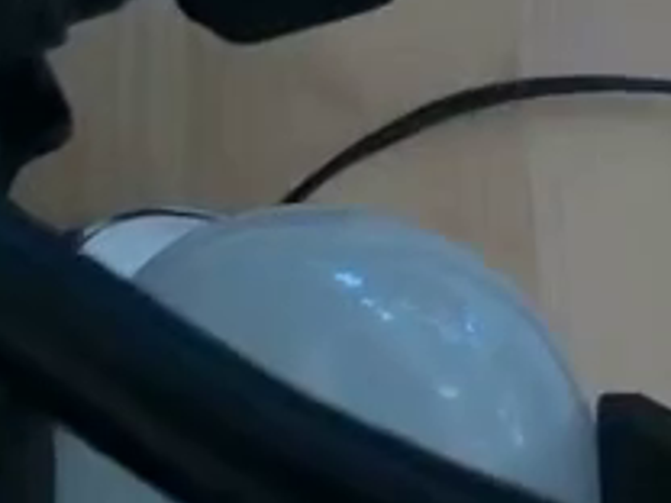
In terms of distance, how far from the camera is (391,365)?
0.334 feet

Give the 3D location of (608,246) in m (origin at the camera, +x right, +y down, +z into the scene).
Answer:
(0.067, -0.001, 0.269)

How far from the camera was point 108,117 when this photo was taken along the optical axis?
0.240 m

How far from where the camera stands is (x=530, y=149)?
0.266 m

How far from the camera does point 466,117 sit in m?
0.263

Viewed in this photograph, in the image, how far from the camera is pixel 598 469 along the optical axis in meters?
0.106

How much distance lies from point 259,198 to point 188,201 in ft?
0.055

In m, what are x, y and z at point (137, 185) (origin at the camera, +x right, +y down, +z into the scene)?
(-0.046, -0.015, 0.240)

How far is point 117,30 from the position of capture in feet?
0.794

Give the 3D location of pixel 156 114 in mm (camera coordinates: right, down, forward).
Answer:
(-43, -32, 243)

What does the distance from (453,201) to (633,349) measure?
0.192 ft

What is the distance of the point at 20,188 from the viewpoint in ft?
0.767

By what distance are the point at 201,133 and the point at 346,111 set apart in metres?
0.036

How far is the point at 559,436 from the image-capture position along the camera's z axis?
0.105 meters

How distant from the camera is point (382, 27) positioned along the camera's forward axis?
0.851 ft
